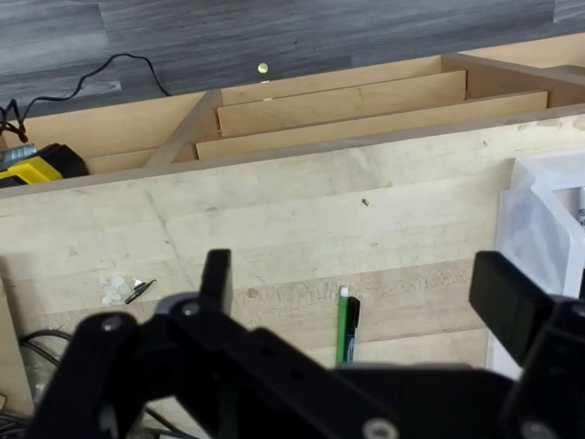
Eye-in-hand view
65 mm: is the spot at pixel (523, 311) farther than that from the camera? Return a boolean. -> true
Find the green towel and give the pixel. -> no green towel in view
